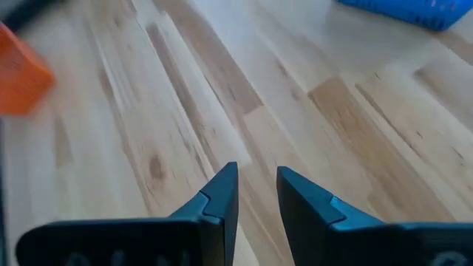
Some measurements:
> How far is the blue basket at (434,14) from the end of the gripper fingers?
The straight-line distance between the gripper tips and the blue basket is 0.242 m.
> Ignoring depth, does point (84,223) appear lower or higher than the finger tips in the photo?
Point (84,223) is lower in the photo.
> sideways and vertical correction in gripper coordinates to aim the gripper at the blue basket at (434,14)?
Aligning the claw with the blue basket at (434,14) in the gripper's frame takes 0.170 m to the right and 0.082 m up.
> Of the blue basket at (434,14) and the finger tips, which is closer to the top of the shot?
The blue basket at (434,14) is closer to the top edge than the finger tips.
